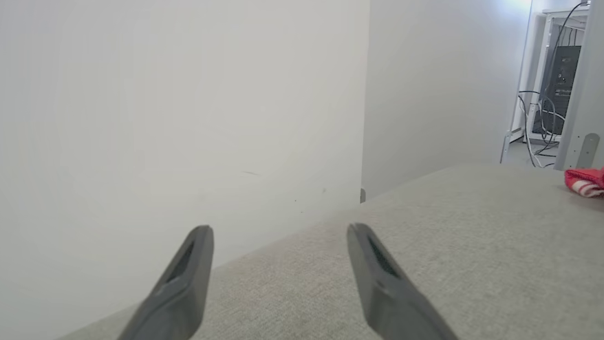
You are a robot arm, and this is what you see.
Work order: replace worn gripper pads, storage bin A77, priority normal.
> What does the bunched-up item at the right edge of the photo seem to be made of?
It seems to be made of fabric.
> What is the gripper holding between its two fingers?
The gripper isn't holding anything.
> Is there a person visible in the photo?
No, there is no person visible in the photo.
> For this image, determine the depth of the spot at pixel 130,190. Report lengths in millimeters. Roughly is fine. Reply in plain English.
Around 350mm.
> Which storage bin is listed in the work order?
Bin A77
